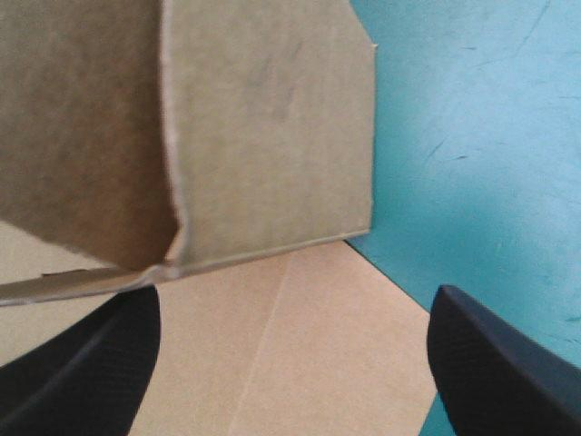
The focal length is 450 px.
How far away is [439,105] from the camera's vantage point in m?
0.235

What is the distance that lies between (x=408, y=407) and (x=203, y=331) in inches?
5.10

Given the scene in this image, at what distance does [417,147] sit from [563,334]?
0.373ft

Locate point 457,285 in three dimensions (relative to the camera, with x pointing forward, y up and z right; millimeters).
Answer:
(233, -46, 87)

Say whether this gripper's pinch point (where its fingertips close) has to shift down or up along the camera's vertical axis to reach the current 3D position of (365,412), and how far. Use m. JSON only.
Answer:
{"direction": "down", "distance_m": 0.088}

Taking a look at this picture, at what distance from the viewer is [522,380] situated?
0.255ft

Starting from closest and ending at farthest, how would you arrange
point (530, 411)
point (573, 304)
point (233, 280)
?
1. point (530, 411)
2. point (573, 304)
3. point (233, 280)

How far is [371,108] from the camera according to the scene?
24.1cm

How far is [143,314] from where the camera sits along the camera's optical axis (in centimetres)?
10.9

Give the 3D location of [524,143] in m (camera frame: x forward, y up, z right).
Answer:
(0.221, 0.026, 0.115)

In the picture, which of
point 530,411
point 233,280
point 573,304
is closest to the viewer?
point 530,411

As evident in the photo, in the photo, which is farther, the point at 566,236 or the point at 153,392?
the point at 153,392

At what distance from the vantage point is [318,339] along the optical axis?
0.854 feet

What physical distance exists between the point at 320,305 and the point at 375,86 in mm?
127

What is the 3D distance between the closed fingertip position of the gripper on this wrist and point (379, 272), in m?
0.134

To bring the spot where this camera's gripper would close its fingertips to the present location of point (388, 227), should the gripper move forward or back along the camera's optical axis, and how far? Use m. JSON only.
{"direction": "forward", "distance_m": 0.123}

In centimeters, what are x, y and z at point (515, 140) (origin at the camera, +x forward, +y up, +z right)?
(22.3, 2.8, 11.1)

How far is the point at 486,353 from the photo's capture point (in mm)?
91

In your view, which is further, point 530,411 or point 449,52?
point 449,52

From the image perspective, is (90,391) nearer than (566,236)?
Yes

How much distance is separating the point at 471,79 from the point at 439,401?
6.62 inches

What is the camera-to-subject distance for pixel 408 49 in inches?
9.45

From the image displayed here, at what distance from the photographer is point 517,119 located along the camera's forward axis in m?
0.222

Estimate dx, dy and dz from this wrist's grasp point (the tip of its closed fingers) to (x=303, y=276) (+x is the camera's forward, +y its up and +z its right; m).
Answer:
(0.140, -0.015, 0.007)

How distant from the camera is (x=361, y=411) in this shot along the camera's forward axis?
25.2 cm

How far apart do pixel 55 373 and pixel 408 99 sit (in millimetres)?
211

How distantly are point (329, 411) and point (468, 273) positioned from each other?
4.40 inches
